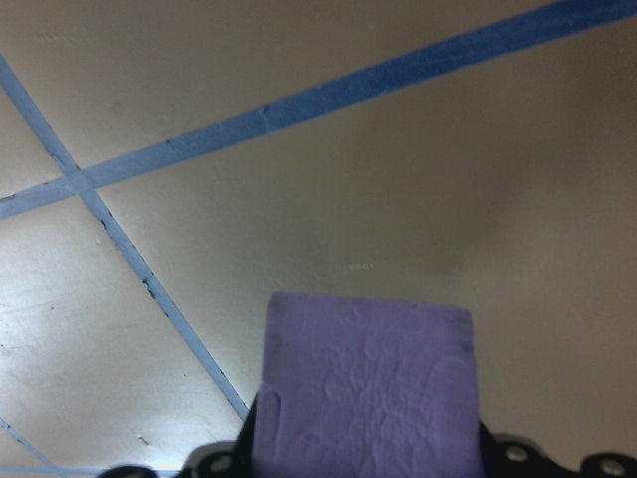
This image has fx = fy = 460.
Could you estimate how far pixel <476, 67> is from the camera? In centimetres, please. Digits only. 13.9
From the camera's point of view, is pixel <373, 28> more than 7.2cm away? yes
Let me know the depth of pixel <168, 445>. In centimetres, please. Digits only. 32.2
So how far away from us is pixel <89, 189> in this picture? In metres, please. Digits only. 0.200
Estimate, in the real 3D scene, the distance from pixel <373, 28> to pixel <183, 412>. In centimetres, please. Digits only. 25.4
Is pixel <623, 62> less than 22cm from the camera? yes
